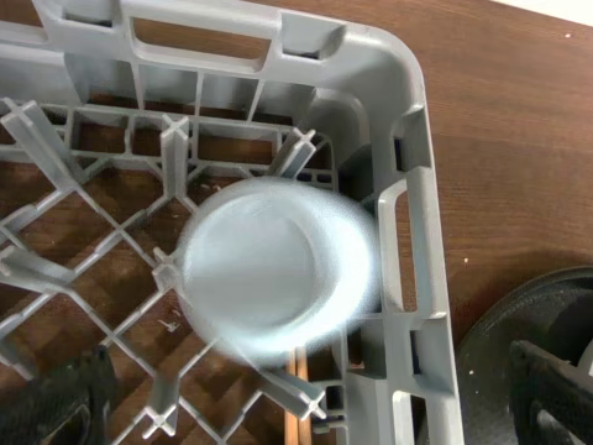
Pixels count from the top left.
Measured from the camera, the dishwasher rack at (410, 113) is 0.188 m away.
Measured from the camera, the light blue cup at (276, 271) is 0.151 m away.
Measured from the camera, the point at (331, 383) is 0.227 m away.
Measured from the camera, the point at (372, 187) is 0.217 m away.
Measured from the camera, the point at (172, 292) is 0.227 m away.
